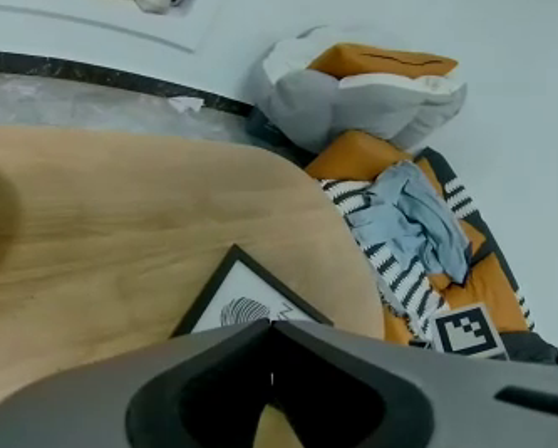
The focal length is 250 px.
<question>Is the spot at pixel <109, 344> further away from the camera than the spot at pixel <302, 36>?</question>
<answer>No.</answer>
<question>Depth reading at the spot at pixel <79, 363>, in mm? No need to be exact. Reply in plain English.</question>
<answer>I'd say 182 millimeters.</answer>
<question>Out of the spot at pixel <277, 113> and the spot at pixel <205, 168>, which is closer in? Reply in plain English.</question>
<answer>Going with the spot at pixel <205, 168>.</answer>
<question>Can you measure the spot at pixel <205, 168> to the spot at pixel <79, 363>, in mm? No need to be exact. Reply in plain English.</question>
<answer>The distance is about 315 millimeters.</answer>
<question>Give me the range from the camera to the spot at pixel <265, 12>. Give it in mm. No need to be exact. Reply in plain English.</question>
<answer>Depth: 843 millimeters.</answer>
